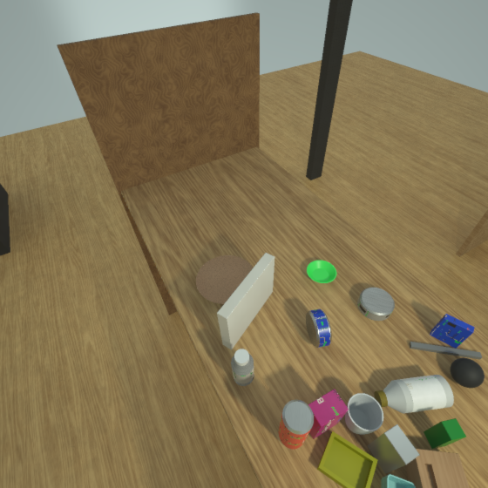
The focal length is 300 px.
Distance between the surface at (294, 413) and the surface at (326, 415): 68 mm
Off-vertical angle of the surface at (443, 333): 0°
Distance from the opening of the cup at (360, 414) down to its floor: 65 mm
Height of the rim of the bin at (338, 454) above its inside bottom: 17 mm
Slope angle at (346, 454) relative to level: 1°
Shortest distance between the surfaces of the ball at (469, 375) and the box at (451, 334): 40 mm
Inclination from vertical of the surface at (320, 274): 90°
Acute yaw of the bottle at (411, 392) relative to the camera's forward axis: 86°
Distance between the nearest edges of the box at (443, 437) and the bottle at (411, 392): 29 mm
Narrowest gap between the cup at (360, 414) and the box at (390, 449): 10 mm
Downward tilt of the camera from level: 47°
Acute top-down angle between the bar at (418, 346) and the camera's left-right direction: 11°
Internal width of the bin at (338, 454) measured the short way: 55 mm
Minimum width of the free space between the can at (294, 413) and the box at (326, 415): 6 mm
